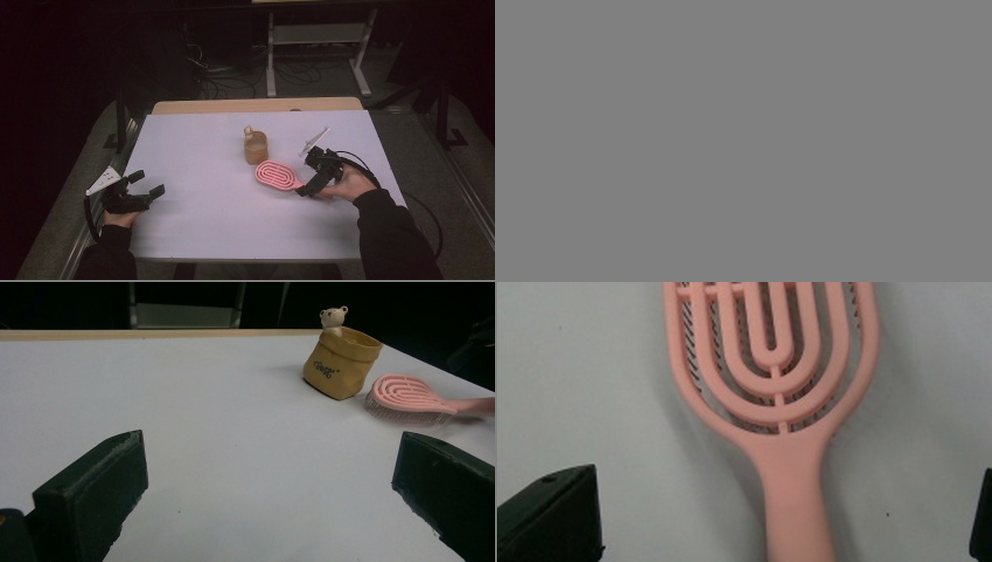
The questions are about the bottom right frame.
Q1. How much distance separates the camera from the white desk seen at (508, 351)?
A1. 17.8 centimetres

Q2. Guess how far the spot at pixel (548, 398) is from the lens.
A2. 17.1 centimetres

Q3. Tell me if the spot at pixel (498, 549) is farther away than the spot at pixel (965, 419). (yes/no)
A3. no

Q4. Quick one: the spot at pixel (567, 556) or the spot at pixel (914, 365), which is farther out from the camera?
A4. the spot at pixel (914, 365)

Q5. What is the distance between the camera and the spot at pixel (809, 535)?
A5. 11.9 centimetres

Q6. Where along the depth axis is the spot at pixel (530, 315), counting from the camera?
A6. 18.1 centimetres

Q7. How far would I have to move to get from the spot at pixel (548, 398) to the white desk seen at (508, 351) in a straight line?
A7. 3.2 centimetres

